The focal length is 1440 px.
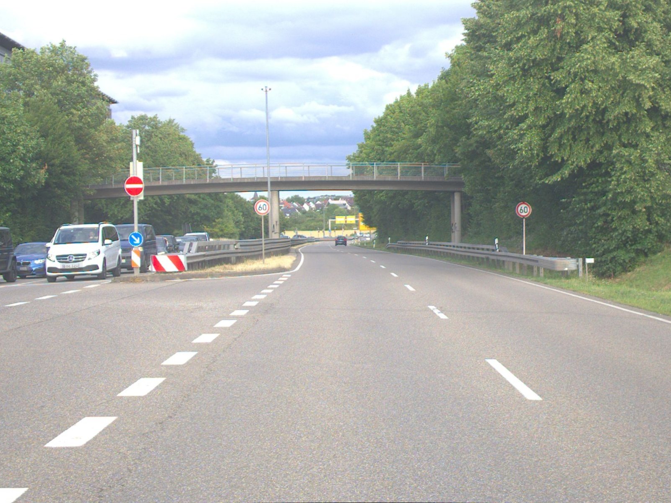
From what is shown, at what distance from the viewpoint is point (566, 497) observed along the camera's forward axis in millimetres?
8198

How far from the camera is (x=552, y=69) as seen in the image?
47.5 meters

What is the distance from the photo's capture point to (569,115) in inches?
1872

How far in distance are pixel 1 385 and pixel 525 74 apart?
35.4 meters

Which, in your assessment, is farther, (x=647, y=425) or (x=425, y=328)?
(x=425, y=328)

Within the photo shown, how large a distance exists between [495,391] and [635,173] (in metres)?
33.5

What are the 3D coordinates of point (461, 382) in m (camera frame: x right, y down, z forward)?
(1.27, 1.31, 14.48)

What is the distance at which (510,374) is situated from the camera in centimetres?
1535

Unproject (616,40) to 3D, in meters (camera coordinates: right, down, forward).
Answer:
(8.90, -6.65, 45.38)

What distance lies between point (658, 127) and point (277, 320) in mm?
25129

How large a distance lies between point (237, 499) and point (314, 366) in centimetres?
772

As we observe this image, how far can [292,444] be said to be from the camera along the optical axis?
1022 centimetres

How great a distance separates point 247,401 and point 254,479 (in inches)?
158

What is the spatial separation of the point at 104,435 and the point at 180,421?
3.59ft

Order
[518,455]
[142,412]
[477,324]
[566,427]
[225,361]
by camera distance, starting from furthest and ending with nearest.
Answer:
1. [477,324]
2. [225,361]
3. [142,412]
4. [566,427]
5. [518,455]

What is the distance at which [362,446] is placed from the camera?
10.1 metres

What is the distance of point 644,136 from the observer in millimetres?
46314

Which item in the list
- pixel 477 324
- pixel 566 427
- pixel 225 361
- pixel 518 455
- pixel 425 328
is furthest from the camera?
pixel 477 324

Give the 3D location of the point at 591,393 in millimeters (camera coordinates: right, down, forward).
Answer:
(2411, 1335, 13530)

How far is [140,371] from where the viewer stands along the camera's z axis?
15.5 metres

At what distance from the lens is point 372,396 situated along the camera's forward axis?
518 inches

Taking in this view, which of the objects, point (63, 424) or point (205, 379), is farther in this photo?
point (205, 379)

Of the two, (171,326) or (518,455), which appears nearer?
(518,455)
